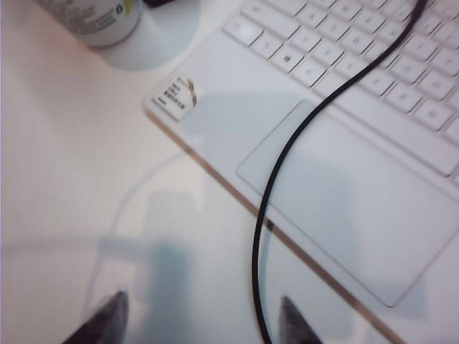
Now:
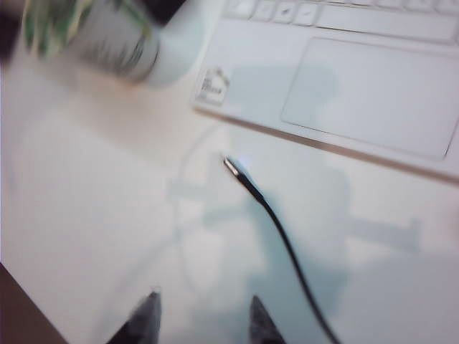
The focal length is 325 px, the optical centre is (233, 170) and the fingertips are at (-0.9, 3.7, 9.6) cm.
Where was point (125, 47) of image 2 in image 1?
[95, 4]
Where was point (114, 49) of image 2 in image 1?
[79, 1]
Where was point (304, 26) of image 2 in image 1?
[301, 85]
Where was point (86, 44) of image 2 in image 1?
out of view
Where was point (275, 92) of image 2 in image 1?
[242, 139]
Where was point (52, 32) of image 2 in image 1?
out of view
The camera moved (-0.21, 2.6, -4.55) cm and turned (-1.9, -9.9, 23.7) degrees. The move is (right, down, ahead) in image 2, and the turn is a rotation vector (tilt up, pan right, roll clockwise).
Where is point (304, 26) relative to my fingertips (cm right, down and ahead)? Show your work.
In image 1: (301, 85)
Lens distortion: small
Without the rotation = (301, 85) rotated by (1.9, 9.9, -23.7) degrees = (316, 37)
Shift in x = 316 - 304 = 12 px
Pixels from centre = 316 - 233 = 83 px
Depth = (focal length · move right - pixels from centre · move ahead) / shift = (325 · (-0.21) - 83 · (-4.55)) / 12 = (-68.25 - (-377.65)) / 12 = 309.4 / 12 = 25.8 cm
Right of the camera = (x - centre x) · depth / focal length = (304 - 233) · 25.8 / 325 = 5.6 cm
Down from the camera = (y - centre y) · depth / focal length = (26 - 170) · 25.8 / 325 = -11.4 cm
From the fingertips = (right, down, depth) - fingertips = (5.6, -11.4, 25.8) - (-0.9, 3.7, 9.6) = (6.5, -15.1, 16.2) cm
Between the fingers? no
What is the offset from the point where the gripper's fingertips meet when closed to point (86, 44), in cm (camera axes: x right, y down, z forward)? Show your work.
In image 1: out of view, so can't triangulate
Depth ≈ 27.6 cm
Right of the camera = (x - centre x) · depth / focal length = (86 - 233) · 27.6 / 325 = -12.5 cm
Down from the camera = (y - centre y) · depth / focal length = (44 - 170) · 27.6 / 325 = -10.7 cm
From the fingertips = (right, down, depth) - fingertips = (-12.5, -10.7, 27.6) - (-0.9, 3.7, 9.6) = (-11.6, -14.4, 18.0) cm
Between the fingers? no
